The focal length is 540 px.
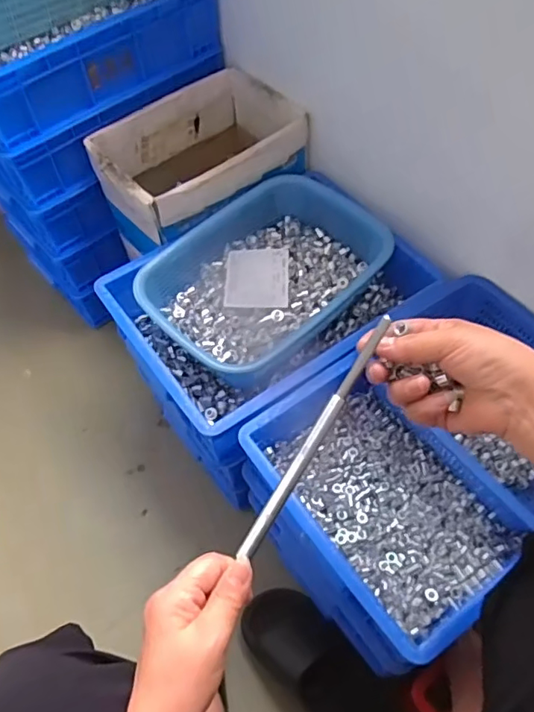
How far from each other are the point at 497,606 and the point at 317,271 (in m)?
0.525

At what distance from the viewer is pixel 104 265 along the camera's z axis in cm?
104.5

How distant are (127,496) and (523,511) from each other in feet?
2.076

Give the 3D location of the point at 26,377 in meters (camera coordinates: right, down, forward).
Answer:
(-0.471, 0.042, 1.056)

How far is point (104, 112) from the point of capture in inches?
33.40

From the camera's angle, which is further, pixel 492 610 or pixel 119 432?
pixel 119 432

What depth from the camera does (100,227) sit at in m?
0.936

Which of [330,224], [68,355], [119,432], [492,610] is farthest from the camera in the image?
[68,355]

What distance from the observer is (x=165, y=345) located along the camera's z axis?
2.620 feet

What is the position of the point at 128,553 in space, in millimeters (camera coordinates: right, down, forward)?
(-227, 325, 881)

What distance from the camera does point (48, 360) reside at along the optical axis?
1072 millimetres

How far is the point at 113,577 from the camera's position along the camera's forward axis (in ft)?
2.829

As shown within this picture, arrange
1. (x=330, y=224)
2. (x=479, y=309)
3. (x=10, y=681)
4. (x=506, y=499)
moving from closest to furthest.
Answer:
1. (x=10, y=681)
2. (x=506, y=499)
3. (x=479, y=309)
4. (x=330, y=224)

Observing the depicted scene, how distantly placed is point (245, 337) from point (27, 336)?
0.609 m

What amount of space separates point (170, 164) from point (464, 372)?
0.761 metres

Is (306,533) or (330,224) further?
(330,224)

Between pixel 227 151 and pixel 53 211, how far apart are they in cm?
33.7

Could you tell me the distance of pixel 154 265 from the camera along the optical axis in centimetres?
76.8

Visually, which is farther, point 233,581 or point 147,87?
point 147,87

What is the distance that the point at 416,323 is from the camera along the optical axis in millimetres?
420

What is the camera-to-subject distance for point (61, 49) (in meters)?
0.747

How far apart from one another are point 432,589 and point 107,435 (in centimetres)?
61.0

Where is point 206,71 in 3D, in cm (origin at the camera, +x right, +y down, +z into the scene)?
(-10.5, -49.4, 94.1)
